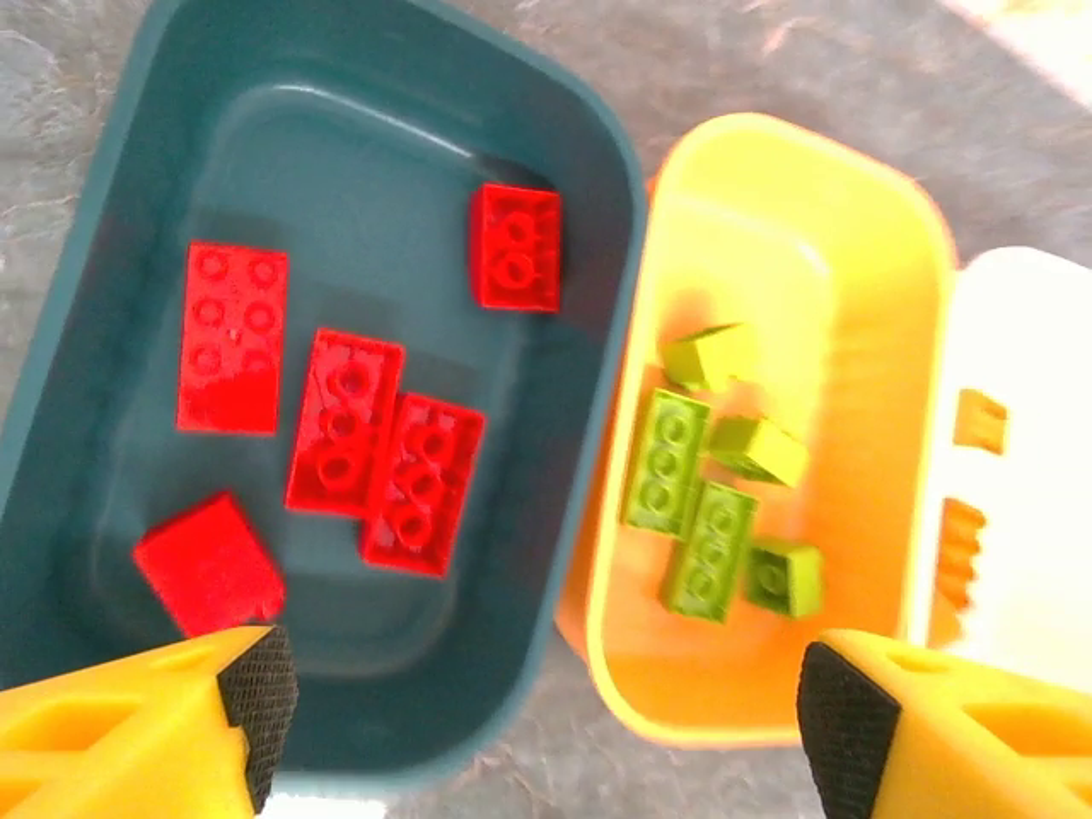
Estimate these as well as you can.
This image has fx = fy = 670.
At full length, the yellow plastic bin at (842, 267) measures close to 25 cm.
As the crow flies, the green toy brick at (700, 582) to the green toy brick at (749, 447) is 7 cm.
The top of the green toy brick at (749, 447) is 4 cm above the table.
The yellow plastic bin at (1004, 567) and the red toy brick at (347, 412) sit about 40 cm from each other.
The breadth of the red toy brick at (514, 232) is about 3 cm.
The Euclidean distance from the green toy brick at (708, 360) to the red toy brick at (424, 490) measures 13 cm.
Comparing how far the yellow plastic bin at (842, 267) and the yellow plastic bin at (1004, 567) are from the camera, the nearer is the yellow plastic bin at (842, 267).
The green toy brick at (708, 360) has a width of 3 cm.
